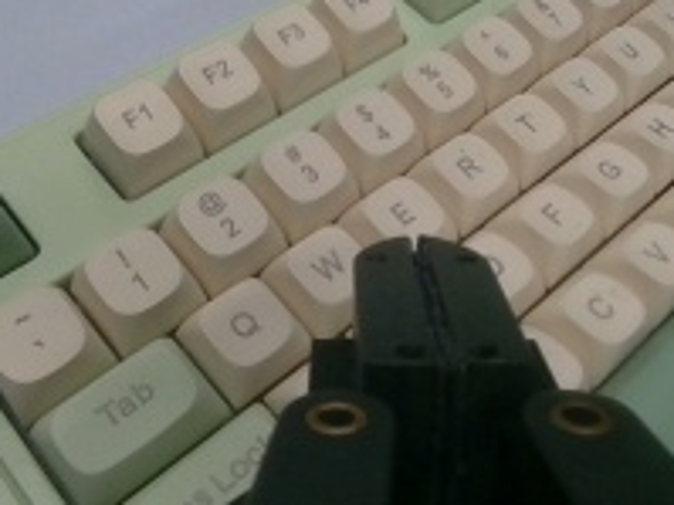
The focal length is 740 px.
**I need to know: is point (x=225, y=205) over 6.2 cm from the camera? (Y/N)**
Y

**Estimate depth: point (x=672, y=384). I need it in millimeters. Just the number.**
129

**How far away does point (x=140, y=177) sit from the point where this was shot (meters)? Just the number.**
0.141

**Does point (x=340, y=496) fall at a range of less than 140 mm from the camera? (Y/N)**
Y

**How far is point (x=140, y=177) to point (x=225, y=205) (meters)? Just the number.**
0.019

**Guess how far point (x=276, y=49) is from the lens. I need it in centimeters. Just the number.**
15.4

